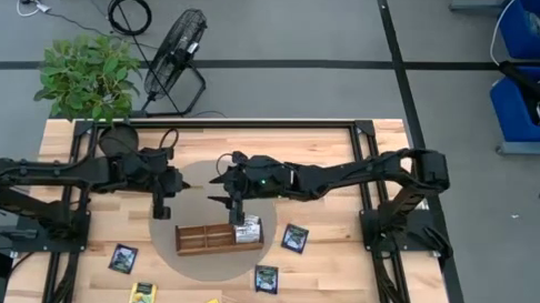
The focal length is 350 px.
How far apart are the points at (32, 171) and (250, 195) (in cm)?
47.4
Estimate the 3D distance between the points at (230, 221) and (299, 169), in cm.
20.3
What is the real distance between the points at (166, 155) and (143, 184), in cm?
9.7
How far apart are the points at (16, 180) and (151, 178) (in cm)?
28.2
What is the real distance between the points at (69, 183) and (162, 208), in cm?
22.5
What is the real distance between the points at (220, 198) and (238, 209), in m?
0.066
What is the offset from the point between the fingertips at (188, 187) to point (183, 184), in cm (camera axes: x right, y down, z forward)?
-1.0, -0.7, -2.3
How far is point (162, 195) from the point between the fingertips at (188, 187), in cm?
9.0
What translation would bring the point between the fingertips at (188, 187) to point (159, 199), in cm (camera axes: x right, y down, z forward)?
-6.6, 2.9, -7.2
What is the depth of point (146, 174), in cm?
77.2
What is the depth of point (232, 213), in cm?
84.8
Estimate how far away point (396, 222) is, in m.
0.887
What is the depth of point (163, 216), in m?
0.868
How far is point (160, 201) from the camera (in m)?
0.890
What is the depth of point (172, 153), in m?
0.889
